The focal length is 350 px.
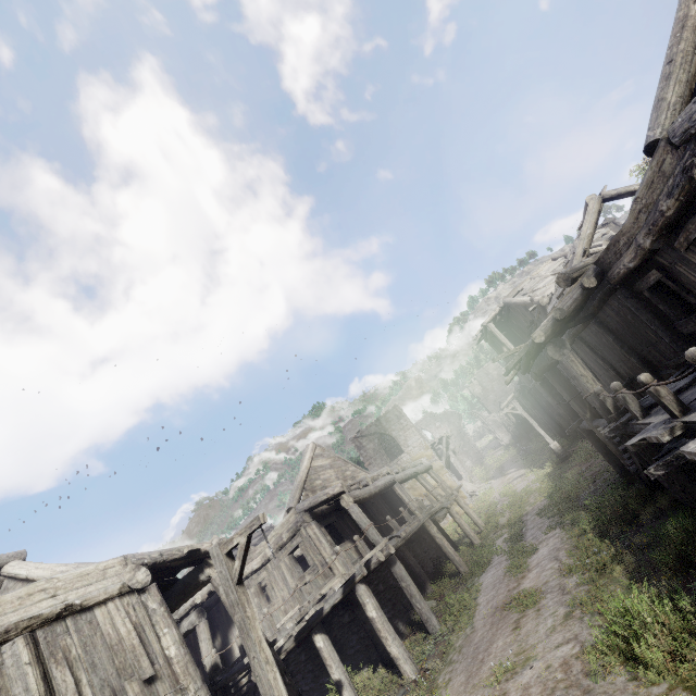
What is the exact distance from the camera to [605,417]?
830 cm

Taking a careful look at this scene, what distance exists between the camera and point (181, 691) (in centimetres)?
698

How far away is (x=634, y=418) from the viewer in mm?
7027

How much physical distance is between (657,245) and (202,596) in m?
18.0

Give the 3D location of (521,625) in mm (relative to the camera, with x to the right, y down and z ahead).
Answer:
(3631, 5817, 7285)

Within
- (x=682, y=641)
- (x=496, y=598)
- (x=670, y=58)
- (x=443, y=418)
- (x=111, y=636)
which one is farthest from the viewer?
(x=443, y=418)

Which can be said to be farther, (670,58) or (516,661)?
(516,661)

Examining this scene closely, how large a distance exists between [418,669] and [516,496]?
53.6 ft

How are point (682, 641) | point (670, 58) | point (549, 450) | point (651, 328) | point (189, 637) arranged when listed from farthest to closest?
1. point (549, 450)
2. point (189, 637)
3. point (651, 328)
4. point (670, 58)
5. point (682, 641)

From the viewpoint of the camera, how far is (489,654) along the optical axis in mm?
7098

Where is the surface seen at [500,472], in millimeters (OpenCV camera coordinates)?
(15696, 12792, 35750)

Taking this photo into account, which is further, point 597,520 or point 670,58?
point 597,520

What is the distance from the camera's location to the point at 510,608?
8344 millimetres

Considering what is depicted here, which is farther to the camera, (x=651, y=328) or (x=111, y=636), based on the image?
(x=651, y=328)

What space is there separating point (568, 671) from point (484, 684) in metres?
1.87

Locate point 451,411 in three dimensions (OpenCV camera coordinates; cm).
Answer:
(1666, 1020, 5581)

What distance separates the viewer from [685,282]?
264 inches

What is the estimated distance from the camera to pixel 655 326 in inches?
324

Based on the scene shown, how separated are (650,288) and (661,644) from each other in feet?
22.1

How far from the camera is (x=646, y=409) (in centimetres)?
682

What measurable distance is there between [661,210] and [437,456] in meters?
31.6

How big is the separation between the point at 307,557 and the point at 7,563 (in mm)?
9205

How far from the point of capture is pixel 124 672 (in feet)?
21.7
